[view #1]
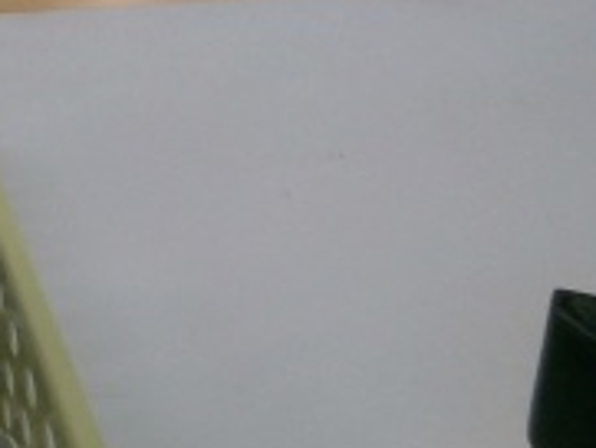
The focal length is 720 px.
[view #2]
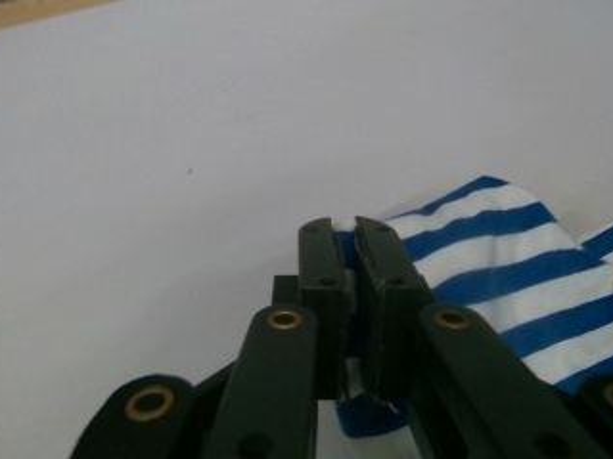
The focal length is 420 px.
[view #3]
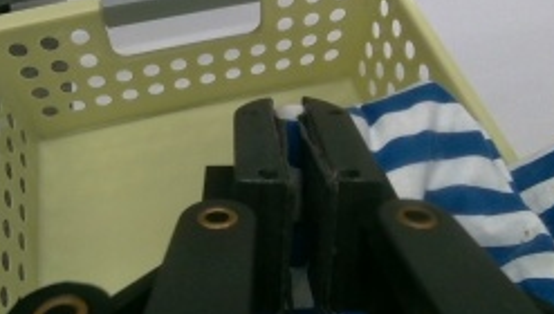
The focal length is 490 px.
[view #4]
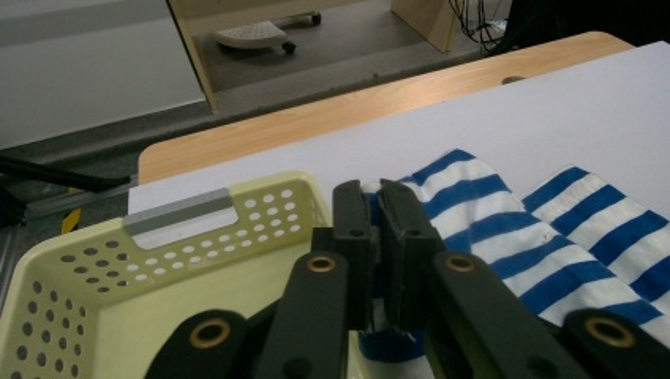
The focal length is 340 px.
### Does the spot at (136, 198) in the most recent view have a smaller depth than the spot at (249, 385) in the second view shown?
no

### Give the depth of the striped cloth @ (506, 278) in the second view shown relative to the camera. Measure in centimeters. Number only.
15.5

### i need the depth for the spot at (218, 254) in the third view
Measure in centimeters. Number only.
6.5

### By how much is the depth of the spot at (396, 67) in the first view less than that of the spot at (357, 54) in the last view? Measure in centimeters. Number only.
124.5

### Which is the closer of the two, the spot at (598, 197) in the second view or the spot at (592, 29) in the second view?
spot at (598, 197) in the second view

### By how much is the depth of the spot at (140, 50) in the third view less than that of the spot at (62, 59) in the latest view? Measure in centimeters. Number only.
79.5

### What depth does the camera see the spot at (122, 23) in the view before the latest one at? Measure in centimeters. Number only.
23.1

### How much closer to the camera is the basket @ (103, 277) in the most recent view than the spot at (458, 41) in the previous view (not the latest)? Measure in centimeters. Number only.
6.0

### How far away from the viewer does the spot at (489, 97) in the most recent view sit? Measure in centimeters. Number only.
46.4

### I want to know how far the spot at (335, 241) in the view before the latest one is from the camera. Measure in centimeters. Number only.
8.3

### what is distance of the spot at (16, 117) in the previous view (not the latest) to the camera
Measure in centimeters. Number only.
24.6

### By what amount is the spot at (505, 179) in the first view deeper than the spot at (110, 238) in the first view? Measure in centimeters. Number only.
11.0

